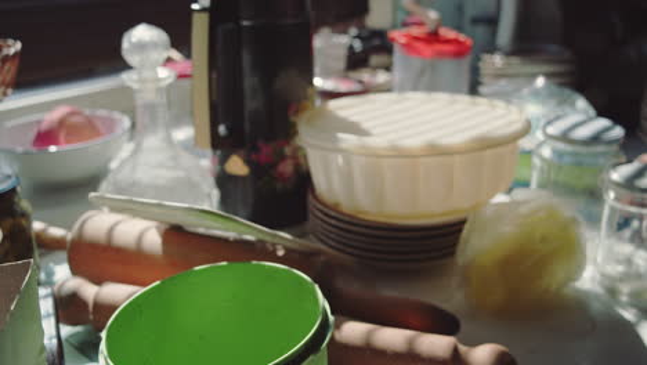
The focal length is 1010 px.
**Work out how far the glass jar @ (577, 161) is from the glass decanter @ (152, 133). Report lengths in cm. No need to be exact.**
Straight line: 48 centimetres.

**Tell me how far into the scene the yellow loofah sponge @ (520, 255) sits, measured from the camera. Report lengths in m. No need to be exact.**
0.95 metres, roughly.

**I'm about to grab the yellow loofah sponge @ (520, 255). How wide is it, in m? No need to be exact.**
About 0.12 metres.

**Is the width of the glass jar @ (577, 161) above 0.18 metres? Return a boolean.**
False

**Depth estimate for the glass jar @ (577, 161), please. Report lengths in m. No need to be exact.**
Looks like 1.08 metres.

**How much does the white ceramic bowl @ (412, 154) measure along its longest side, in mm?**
Around 209 millimetres long.

